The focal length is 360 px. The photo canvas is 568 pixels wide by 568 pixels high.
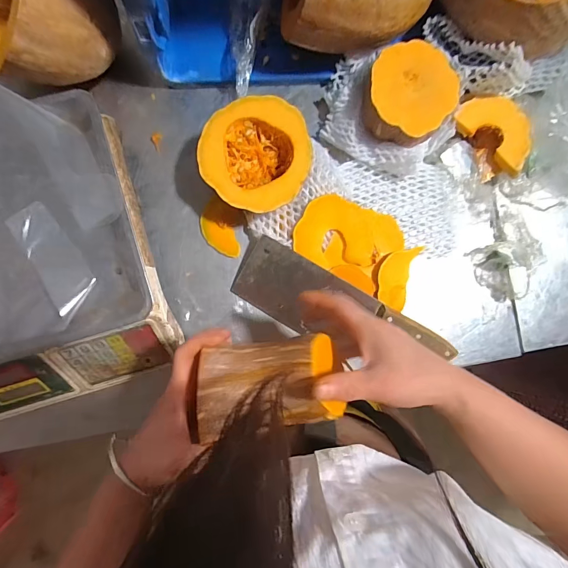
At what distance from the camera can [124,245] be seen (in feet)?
1.21

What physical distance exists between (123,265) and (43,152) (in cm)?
13.9

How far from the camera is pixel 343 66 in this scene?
0.49 metres

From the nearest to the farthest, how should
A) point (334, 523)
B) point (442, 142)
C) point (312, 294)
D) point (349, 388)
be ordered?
point (334, 523)
point (349, 388)
point (312, 294)
point (442, 142)

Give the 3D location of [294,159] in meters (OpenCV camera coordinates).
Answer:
(0.013, -0.150, 0.435)

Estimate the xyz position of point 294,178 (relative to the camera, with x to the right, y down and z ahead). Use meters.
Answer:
(0.013, -0.126, 0.430)

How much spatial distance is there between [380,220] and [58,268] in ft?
1.26

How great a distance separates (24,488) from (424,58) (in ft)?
5.36

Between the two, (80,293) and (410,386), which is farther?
(80,293)

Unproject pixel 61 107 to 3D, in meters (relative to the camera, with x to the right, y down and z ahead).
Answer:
(-0.222, -0.176, 0.359)

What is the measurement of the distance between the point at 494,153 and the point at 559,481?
1.330 feet

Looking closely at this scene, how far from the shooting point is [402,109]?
0.45 m

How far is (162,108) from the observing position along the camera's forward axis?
0.49 metres

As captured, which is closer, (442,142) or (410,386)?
(410,386)

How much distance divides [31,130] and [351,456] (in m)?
0.43

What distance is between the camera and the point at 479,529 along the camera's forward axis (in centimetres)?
18.2

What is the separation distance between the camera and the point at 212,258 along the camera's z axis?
0.48 metres

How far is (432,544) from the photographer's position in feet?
0.58

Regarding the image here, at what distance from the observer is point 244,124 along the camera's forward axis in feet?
1.45

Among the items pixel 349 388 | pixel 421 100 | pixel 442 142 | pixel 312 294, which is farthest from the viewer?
pixel 442 142

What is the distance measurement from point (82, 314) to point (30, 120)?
201 millimetres

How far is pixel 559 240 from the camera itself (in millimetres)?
537

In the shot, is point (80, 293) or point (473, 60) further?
point (473, 60)
